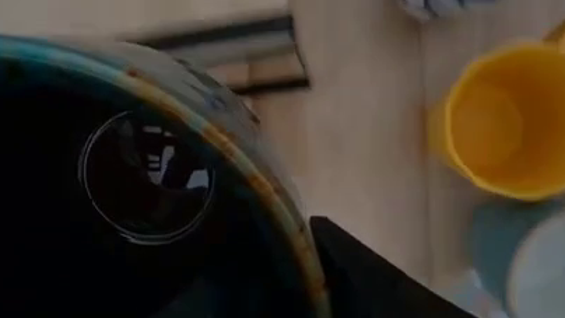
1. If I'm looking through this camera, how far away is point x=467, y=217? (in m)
0.369 metres.
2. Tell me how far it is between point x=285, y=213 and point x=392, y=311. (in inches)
0.9 inches.
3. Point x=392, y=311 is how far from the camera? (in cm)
6.4 centimetres.
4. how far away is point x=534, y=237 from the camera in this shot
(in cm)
25.3 centimetres.
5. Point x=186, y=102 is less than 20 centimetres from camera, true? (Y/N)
Y.
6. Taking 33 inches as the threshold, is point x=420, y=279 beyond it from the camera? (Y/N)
N.
